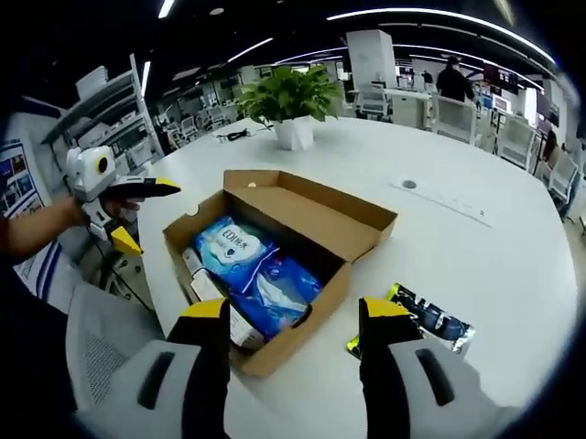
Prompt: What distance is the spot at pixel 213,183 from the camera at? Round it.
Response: approximately 63 centimeters

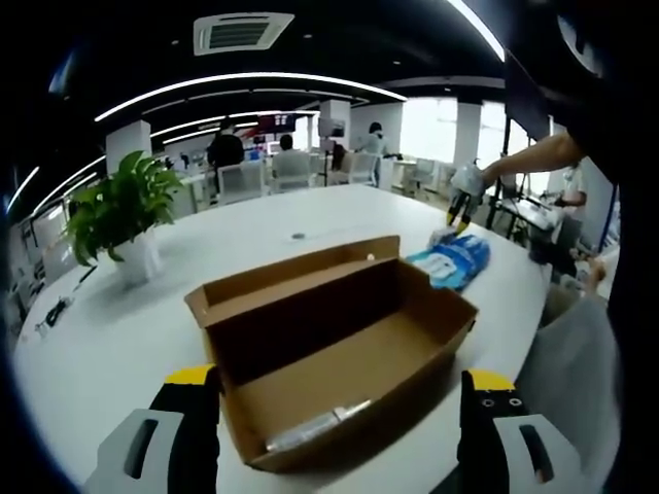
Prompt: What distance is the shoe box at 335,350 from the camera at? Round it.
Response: approximately 29 centimeters

